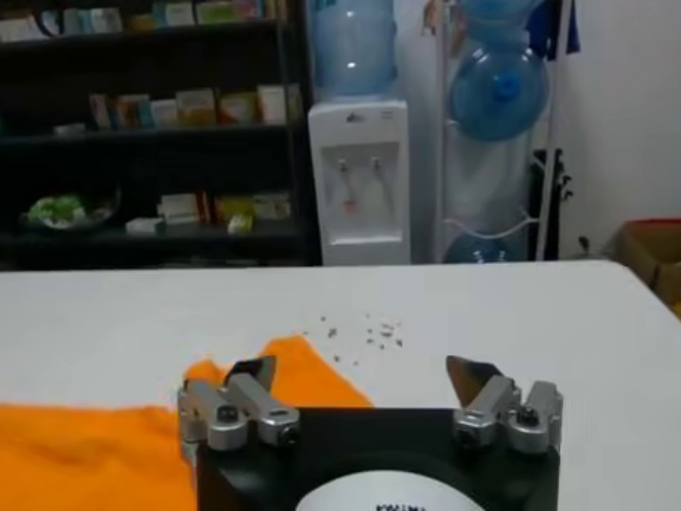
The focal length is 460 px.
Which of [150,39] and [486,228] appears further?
[486,228]

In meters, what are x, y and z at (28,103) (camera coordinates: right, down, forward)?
(-1.270, -0.617, 1.835)

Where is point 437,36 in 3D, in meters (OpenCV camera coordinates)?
(0.279, -0.626, 1.300)

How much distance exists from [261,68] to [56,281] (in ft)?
4.19

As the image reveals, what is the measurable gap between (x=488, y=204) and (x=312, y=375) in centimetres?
156.7

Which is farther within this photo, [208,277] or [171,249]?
[171,249]

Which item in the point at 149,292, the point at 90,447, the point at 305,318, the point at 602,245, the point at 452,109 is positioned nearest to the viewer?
the point at 90,447

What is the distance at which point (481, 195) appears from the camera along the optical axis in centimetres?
179.8

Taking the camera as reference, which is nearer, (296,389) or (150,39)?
(296,389)

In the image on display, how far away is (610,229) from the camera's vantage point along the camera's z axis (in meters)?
1.80

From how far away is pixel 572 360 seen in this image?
0.40 metres

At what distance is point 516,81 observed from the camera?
1.17 m

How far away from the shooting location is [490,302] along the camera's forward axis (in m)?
0.49

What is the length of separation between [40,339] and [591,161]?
1.81 metres

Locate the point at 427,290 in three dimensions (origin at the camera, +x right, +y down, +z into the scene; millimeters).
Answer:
(101, 41, 527)

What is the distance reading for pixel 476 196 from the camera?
180.2cm

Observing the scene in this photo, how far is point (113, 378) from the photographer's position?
1.405 feet

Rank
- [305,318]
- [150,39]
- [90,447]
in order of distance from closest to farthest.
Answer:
[90,447], [305,318], [150,39]

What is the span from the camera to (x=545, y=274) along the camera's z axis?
21.09 inches

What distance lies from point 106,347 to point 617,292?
0.55m

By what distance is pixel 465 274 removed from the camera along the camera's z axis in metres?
0.55

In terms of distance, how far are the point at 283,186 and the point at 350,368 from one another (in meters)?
1.49

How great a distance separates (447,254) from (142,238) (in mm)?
1142
